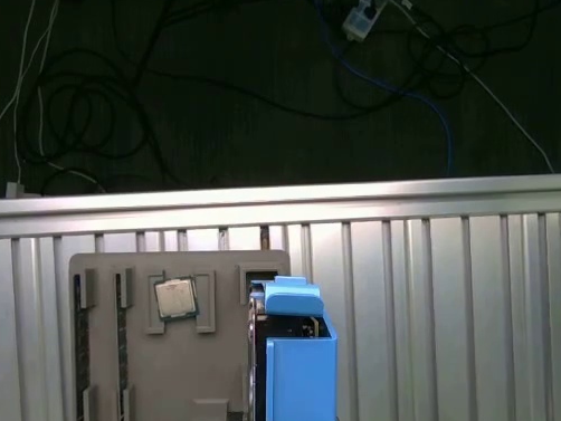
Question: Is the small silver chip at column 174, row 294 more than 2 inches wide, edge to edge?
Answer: No

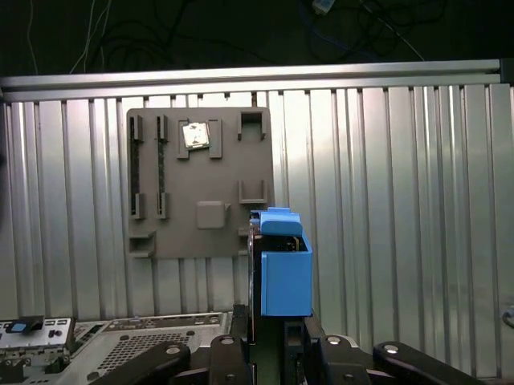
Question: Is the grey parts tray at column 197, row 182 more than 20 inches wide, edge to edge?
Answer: No

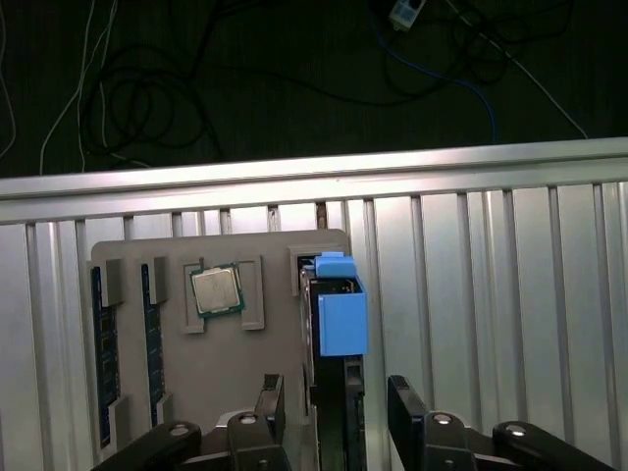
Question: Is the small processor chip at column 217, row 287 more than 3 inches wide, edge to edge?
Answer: No

